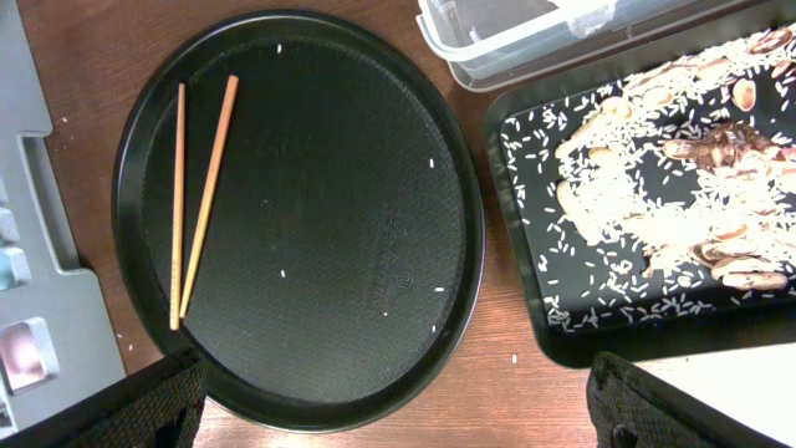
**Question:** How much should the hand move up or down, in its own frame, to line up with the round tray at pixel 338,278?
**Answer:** For the arm to point straight at the round tray at pixel 338,278, its up/down shift in the end effector's frame is 11.7 cm down.

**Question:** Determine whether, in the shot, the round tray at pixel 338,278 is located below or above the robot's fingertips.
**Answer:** The round tray at pixel 338,278 appears above the robot's fingertips in the shot.

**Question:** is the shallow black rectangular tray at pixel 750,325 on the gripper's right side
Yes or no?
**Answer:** yes

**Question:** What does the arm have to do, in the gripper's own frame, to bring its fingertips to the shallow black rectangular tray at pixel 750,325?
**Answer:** Move the gripper 22.1 cm right, 9.0 cm down and 13.0 cm forward.

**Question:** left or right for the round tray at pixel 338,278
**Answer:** For the round tray at pixel 338,278, it's left.

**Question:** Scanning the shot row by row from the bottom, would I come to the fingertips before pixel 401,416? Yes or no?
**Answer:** No.

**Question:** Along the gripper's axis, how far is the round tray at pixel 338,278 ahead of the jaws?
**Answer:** 22.6 cm ahead.

